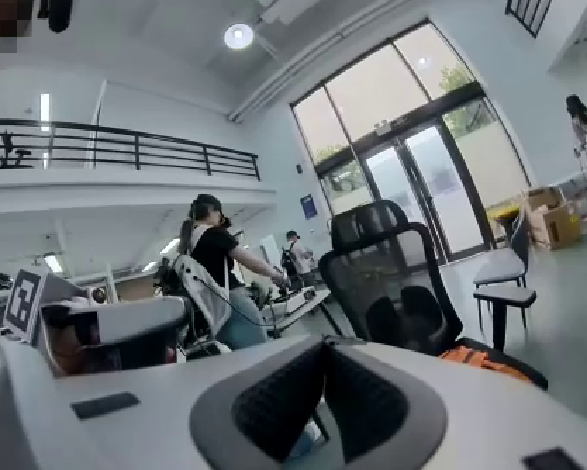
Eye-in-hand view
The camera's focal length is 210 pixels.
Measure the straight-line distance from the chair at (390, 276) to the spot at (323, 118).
4.40 m
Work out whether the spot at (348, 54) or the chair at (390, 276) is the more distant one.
the spot at (348, 54)
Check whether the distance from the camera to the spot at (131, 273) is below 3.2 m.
no
